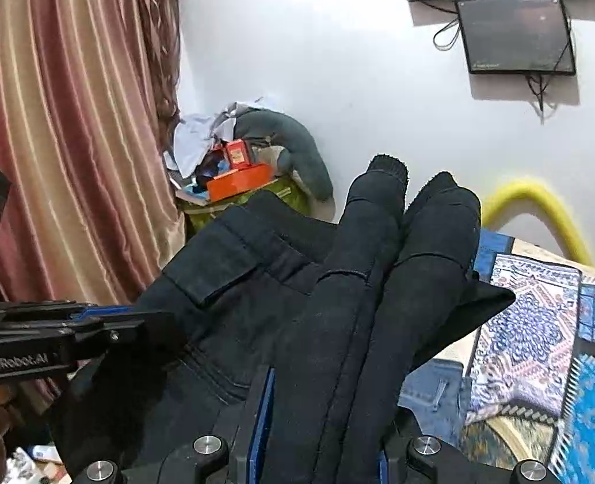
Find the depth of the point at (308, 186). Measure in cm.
about 166 centimetres
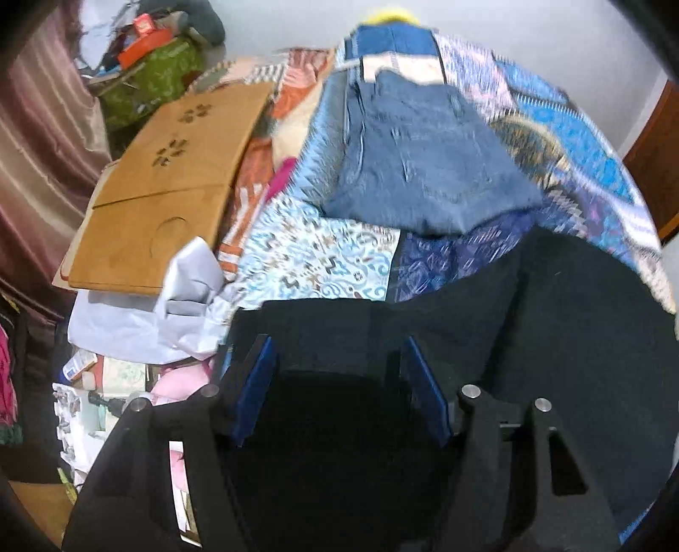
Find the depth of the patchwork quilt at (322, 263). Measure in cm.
about 21 centimetres
